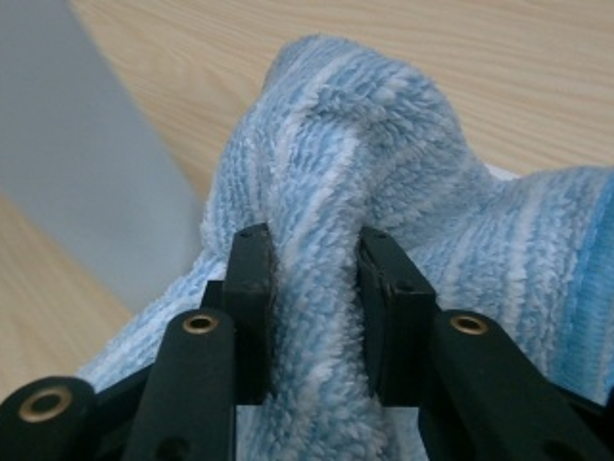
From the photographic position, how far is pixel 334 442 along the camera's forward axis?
0.080 metres

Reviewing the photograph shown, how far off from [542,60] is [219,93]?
0.198 m

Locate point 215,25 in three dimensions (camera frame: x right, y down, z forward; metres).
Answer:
(-0.074, -0.166, 0.332)

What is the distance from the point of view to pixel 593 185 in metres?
0.100

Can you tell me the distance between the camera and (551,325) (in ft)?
0.312

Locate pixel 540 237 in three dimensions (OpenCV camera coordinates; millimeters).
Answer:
(52, 1, 98)

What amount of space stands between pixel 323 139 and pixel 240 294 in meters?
0.044

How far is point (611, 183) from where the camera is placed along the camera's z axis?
0.099 meters

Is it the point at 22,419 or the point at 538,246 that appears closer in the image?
the point at 22,419

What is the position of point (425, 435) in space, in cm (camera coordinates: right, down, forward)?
(2.0, 3.6, 7.4)

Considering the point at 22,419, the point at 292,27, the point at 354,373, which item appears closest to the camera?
the point at 22,419

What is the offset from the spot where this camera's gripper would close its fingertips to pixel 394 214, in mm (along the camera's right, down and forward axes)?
(24, -11, 1)

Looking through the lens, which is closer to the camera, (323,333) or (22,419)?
(22,419)

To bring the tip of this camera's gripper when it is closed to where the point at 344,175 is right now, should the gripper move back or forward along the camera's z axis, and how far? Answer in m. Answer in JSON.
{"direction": "back", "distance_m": 0.018}

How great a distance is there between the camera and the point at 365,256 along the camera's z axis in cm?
8.9

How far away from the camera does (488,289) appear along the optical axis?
99 millimetres

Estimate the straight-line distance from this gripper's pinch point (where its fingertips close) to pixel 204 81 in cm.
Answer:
21.7

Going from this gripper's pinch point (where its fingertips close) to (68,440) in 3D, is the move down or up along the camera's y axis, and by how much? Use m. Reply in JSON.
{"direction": "down", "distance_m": 0.019}

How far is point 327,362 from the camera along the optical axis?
81mm

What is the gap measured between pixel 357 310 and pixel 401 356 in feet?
0.046

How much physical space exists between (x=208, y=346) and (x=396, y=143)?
69 millimetres

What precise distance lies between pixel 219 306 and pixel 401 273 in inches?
1.40

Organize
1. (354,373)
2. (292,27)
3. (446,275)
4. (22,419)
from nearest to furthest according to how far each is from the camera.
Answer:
(22,419), (354,373), (446,275), (292,27)

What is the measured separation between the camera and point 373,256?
86 mm

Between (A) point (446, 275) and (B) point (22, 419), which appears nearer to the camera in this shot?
(B) point (22, 419)

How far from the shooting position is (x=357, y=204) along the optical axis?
9.6 centimetres

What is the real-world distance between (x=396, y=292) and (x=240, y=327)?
2.8 centimetres
